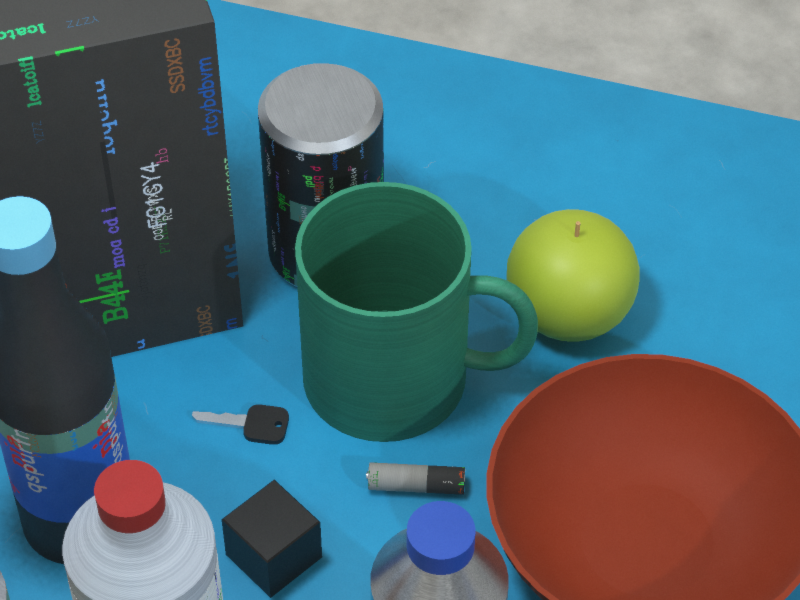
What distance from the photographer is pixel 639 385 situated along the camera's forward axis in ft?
3.54

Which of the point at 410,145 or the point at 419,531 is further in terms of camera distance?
the point at 410,145

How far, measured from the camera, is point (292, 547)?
102.1cm

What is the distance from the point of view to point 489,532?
41.83 inches

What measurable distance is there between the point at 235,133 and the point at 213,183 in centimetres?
19.3

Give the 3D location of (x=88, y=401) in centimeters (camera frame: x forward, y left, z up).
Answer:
(95.5, 14.4, -4.7)

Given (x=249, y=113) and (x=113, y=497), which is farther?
(x=249, y=113)

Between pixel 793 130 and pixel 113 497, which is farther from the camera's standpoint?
pixel 793 130

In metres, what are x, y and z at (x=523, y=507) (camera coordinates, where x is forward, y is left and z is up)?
(1.049, -0.063, -0.105)

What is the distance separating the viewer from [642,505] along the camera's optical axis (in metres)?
1.07

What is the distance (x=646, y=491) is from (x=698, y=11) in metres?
1.37

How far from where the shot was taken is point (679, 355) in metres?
1.13

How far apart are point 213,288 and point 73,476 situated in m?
0.16

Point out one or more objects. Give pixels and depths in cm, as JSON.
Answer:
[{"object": "battery", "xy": [416, 478], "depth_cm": 106.7}, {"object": "bowl", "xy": [648, 485], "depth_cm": 107.6}]

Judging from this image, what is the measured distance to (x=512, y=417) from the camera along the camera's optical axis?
1.05 m

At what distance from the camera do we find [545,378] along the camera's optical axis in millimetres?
1124

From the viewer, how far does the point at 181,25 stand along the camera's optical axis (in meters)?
0.96

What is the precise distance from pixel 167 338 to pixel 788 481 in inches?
13.50
